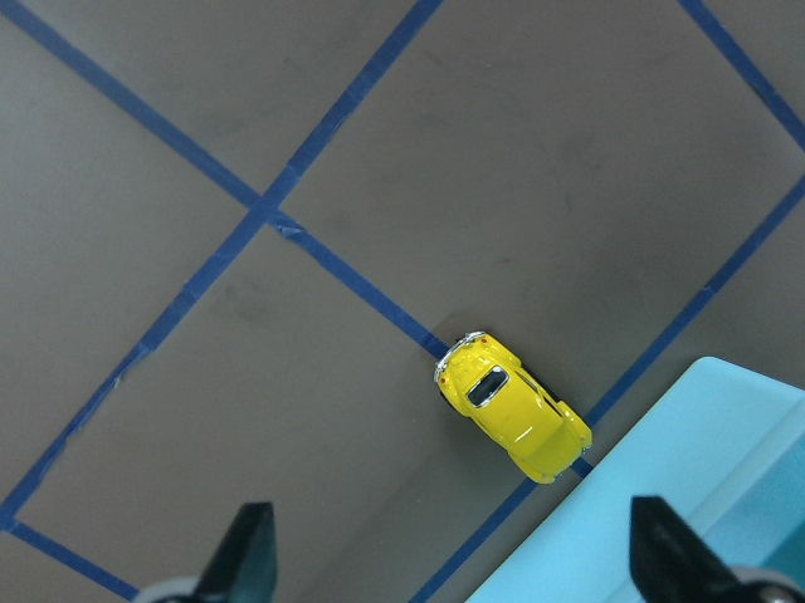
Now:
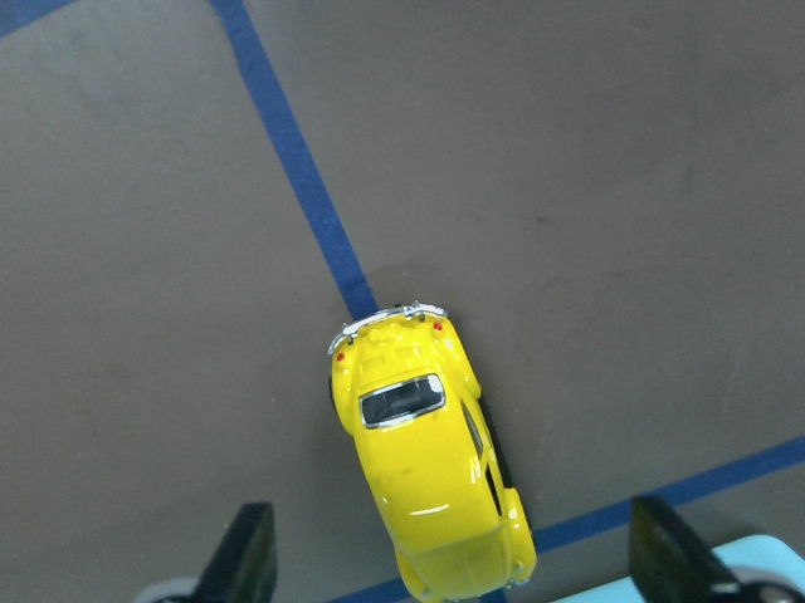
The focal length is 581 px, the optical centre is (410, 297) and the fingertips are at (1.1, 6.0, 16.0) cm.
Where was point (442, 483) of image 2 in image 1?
[526, 415]
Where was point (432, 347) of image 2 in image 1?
[486, 352]
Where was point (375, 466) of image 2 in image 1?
[490, 424]
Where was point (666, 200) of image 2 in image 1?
[563, 219]
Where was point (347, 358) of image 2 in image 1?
[447, 379]
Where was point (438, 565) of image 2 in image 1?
[542, 458]
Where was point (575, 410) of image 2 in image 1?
[572, 344]
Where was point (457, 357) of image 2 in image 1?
[501, 350]
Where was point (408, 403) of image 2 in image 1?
[490, 386]
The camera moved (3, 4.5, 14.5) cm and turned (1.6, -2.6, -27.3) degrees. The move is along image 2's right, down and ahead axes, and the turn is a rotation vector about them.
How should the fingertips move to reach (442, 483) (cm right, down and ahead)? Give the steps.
Match in image 1: (526, 415)
Lens distortion: small
Corrected for the turn = (526, 415) rotated by (-1.6, 2.6, 27.3) degrees = (481, 479)
Disparity in x = 481 - 442 = 39 px
Pixels from centre = 481 - 410 = 71 px
Depth = (focal length * move right - pixels from centre * move ahead) / disparity = (581 * 3 - 71 * 14.5) / 39 = (1743 - 1029.5) / 39 = 713.5 / 39 = 18.3 cm
Right of the camera = (x - centre x) * depth / focal length = (442 - 410) * 18.3 / 581 = 1.0 cm
Down from the camera = (y - centre y) * depth / focal length = (483 - 297) * 18.3 / 581 = 5.9 cm
From the fingertips = (right, down, depth) - fingertips = (1.0, 5.9, 18.3) - (1.1, 6.0, 16.0) = (-0.1, -0.1, 2.3) cm
Would the fingertips close on that exact spot? no
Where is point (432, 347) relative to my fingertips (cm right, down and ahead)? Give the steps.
Match in image 1: (486, 352)
Lens distortion: small
Corrected for the turn = (486, 352) rotated by (-1.6, 2.6, 27.3) degrees = (474, 403)
Disparity in y = 403 - 347 = 56 px
Pixels from centre = 403 - 297 = 106 px
Depth = (focal length * move down - pixels from centre * move ahead) / disparity = (581 * 4.5 - 106 * 14.5) / 56 = (2614.5 - 1537) / 56 = 1077.5 / 56 = 19.2 cm
Right of the camera = (x - centre x) * depth / focal length = (432 - 410) * 19.2 / 581 = 0.7 cm
Down from the camera = (y - centre y) * depth / focal length = (347 - 297) * 19.2 / 581 = 1.7 cm
From the fingertips = (right, down, depth) - fingertips = (0.7, 1.7, 19.2) - (1.1, 6.0, 16.0) = (-0.4, -4.3, 3.2) cm
Would the fingertips close on that exact spot? no
